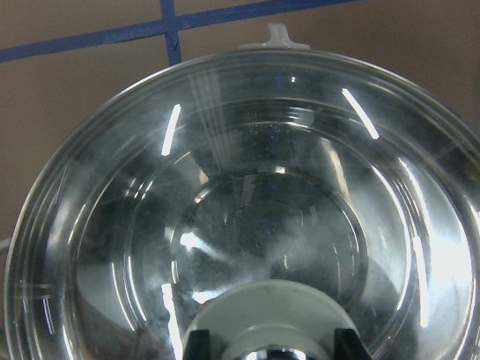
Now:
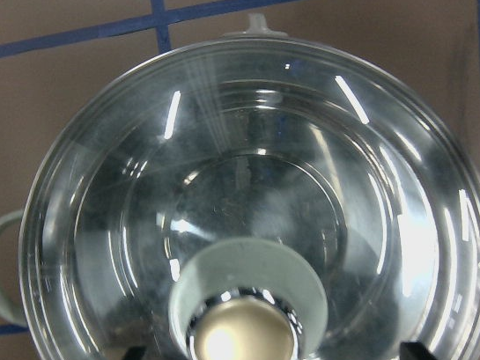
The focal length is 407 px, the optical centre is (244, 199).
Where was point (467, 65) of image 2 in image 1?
out of view
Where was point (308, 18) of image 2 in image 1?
[327, 26]
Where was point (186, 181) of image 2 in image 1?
[196, 199]
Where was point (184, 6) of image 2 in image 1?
[196, 12]
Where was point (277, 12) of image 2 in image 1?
[297, 21]
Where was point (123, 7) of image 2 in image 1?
[131, 12]
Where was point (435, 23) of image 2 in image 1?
[462, 33]
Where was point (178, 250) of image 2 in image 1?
[186, 271]
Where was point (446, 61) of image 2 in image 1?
[473, 73]
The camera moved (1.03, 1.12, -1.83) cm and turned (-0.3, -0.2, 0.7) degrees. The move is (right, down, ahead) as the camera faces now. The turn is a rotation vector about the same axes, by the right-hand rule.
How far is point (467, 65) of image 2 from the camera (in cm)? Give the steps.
In image 1: out of view, so can't triangulate
Estimated depth: about 30.5 cm
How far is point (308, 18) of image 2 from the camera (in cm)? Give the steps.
In image 1: (327, 26)
Lens distortion: small
With the camera's turn undone = (327, 26) rotated by (0.3, 0.2, -0.7) degrees = (327, 22)
Shift in x = 327 - 308 = 19 px
Pixels from centre = 327 - 244 = 83 px
Depth = (focal length * move right - pixels from centre * move ahead) / shift = (407 * 1.03 - 83 * (-1.83)) / 19 = (419.21 - (-151.89)) / 19 = 571.1 / 19 = 30.1 cm
